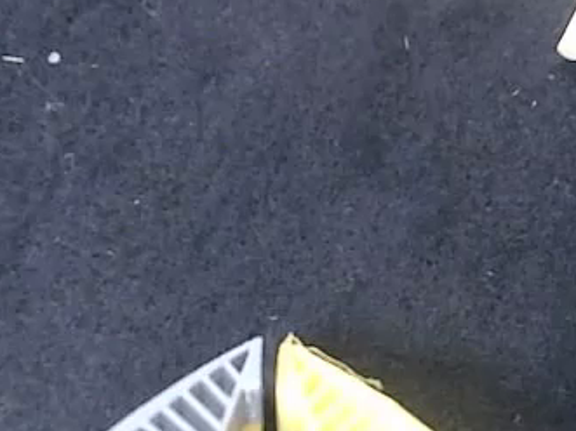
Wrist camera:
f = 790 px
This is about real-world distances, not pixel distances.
What is the Euclidean distance between the spot at pixel 575,0 and the spot at pixel 340,426? A rough figure will do.
approximately 3 inches
Would you say the spot at pixel 286,188 sits under 4 inches away from the camera? Return a boolean.
false
The spot at pixel 340,426: more than 9 inches from the lens or not? Return a boolean.
false
Estimate depth: the spot at pixel 406,294. A rough figure will do.
approximately 5 inches
distance from camera to the spot at pixel 249,47? A rough figure will do.
approximately 6 inches
